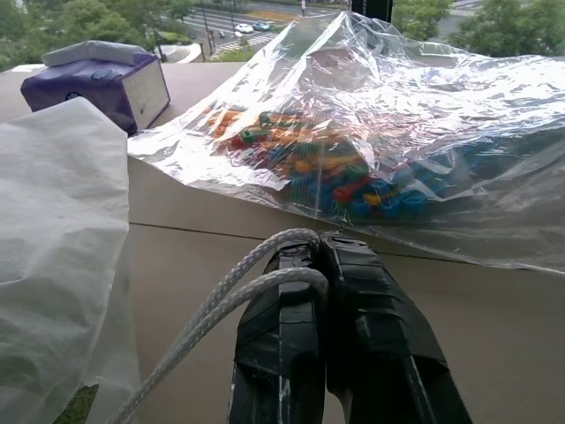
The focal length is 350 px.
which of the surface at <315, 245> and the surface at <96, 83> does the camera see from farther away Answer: the surface at <96, 83>
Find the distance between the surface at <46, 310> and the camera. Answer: 4.3 inches
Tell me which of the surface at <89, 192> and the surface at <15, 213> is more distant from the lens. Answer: the surface at <89, 192>
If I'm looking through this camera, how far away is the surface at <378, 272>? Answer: 2.8 inches
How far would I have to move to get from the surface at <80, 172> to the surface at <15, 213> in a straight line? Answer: 1.5 inches
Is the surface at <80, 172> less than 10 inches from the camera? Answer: yes
